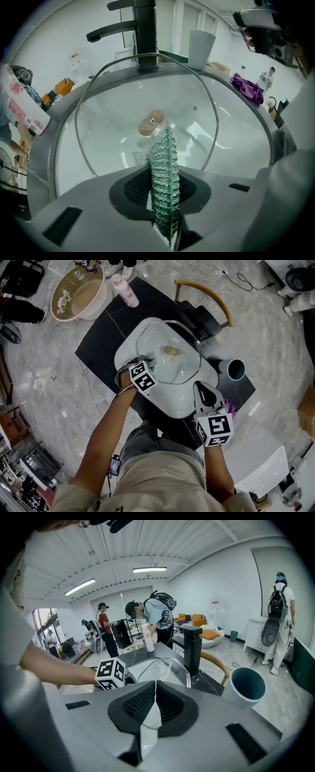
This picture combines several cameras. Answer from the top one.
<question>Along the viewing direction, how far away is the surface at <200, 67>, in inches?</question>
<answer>7.4 inches</answer>
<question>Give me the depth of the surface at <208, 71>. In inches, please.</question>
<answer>8.5 inches</answer>
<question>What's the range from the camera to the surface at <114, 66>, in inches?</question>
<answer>64.4 inches</answer>
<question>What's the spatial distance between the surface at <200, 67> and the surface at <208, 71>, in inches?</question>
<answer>2.5 inches</answer>
